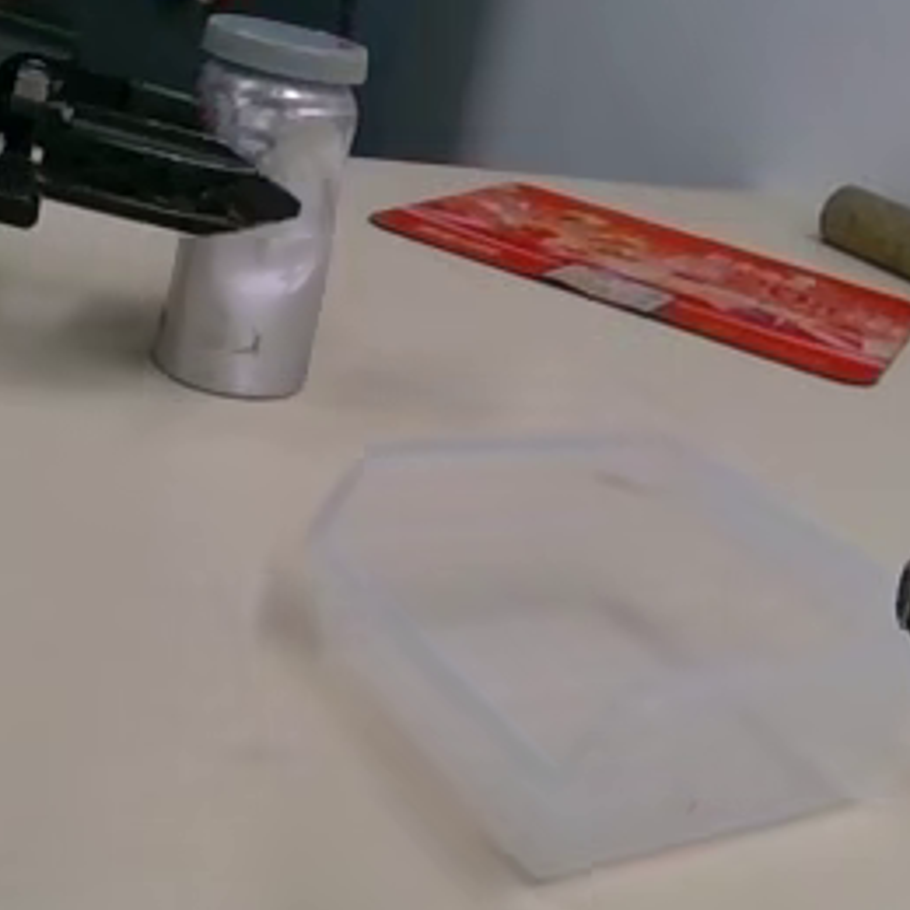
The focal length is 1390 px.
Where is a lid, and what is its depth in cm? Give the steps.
Position in the image: (302, 54)
Edge pixels: (208, 33), (366, 68)
Span in the image = √((366 - 208)² + (68 - 33)²) = 162 px
Actual span ≈ 4.9 cm
Depth = focal length × actual span / span in the image = 1390 × 4.9 / 162 = 42.0 cm
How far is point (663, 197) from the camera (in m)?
0.928
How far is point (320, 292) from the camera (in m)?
0.445
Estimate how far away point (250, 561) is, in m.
0.347
